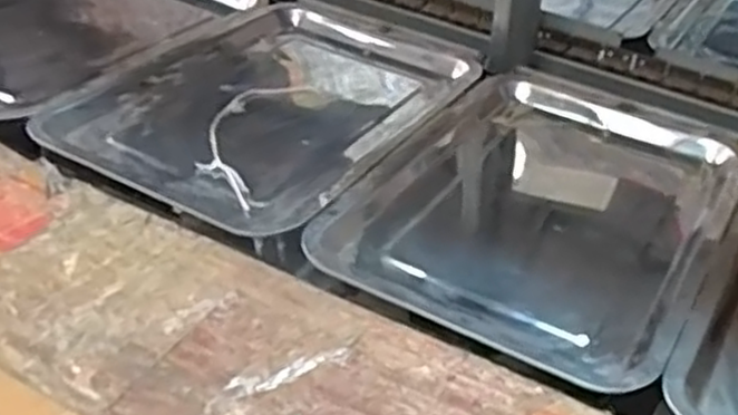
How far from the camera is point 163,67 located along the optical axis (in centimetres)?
83.2

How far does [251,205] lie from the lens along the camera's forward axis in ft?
2.167

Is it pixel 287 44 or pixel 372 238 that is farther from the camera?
pixel 287 44

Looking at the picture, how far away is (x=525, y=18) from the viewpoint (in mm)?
891

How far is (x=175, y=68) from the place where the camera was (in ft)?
2.731

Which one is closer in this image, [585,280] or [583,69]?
[585,280]

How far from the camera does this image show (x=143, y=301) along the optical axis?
571mm

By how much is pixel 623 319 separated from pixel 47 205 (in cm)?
43.4

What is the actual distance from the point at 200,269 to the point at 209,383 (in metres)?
0.103

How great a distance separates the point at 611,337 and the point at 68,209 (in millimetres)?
409

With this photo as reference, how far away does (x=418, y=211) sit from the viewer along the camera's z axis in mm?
661

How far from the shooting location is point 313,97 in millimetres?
827

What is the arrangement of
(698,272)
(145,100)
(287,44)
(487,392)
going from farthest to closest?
(287,44) → (145,100) → (698,272) → (487,392)

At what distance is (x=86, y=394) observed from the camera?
1.661ft

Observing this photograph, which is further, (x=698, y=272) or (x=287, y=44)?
(x=287, y=44)

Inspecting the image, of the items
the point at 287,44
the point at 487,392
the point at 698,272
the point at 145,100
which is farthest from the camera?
the point at 287,44

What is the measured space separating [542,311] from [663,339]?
0.087m

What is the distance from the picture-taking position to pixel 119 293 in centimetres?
57.7

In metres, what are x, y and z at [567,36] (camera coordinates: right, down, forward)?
(0.241, -0.205, 0.967)

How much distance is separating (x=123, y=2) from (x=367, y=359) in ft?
2.072

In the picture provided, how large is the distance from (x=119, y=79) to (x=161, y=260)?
256 millimetres

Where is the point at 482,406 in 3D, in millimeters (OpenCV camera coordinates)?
(70, 120, 497)

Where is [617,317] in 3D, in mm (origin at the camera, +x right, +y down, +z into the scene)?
(176, 77, 567)
